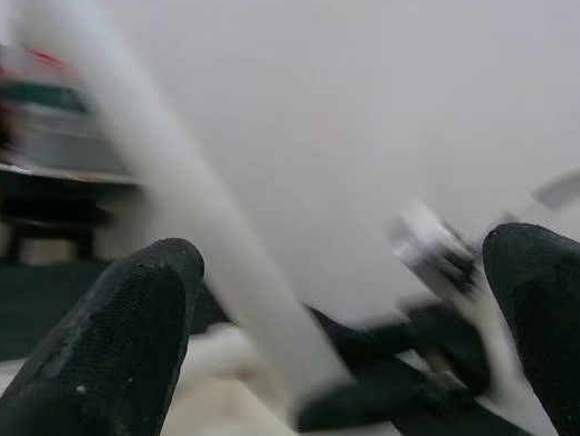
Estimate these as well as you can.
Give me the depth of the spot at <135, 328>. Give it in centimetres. About 7.1 cm.
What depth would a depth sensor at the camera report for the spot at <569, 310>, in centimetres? About 7.0 cm.
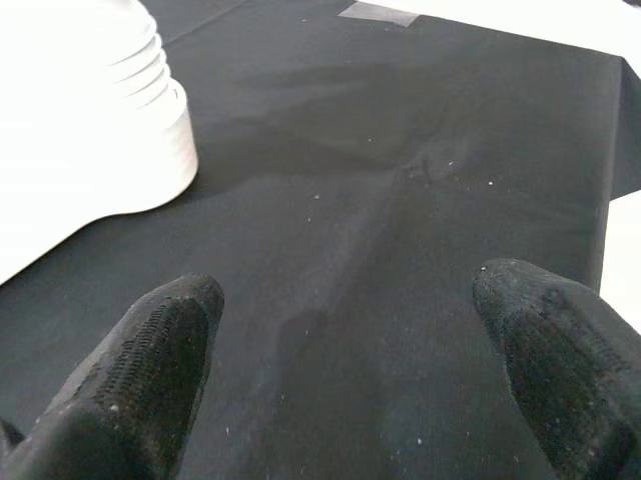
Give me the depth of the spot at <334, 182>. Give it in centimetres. About 25.4 cm.
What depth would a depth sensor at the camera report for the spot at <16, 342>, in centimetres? About 17.6 cm.
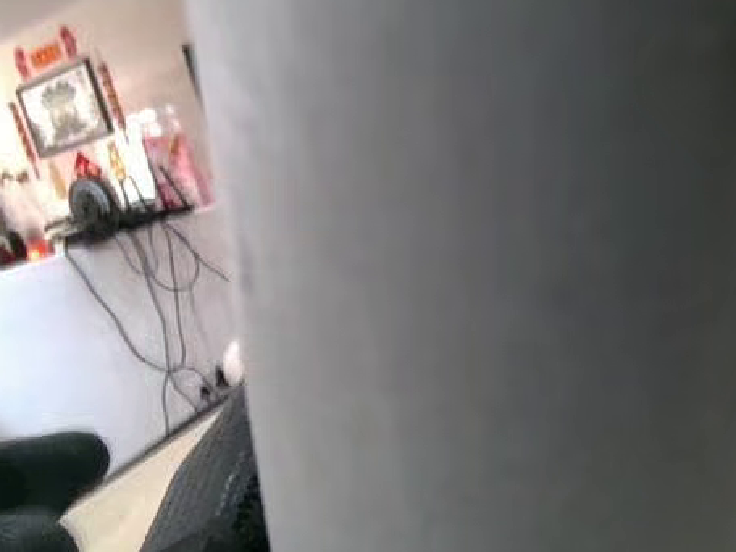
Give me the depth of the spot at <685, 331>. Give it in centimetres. About 4.7 cm.
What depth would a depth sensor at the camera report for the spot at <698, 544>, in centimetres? About 5.7 cm.
